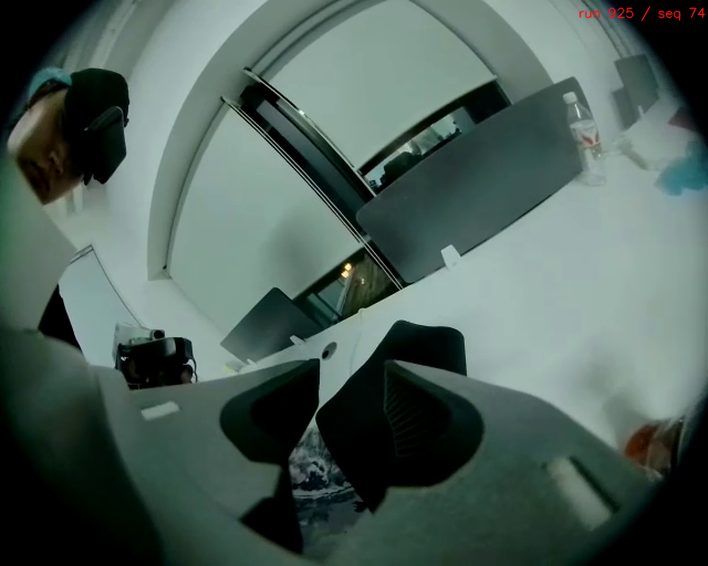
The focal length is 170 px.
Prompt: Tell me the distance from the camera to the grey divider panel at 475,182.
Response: 12.4 inches

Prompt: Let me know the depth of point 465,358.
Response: 9.9 inches

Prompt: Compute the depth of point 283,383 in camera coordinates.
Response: 2.4 inches

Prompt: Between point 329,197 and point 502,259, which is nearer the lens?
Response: point 502,259

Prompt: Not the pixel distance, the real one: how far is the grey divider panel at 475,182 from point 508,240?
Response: 6.7 inches

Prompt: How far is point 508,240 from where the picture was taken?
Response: 13.2 inches

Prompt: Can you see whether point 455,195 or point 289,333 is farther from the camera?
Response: point 289,333

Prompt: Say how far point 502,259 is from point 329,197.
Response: 22.3 inches

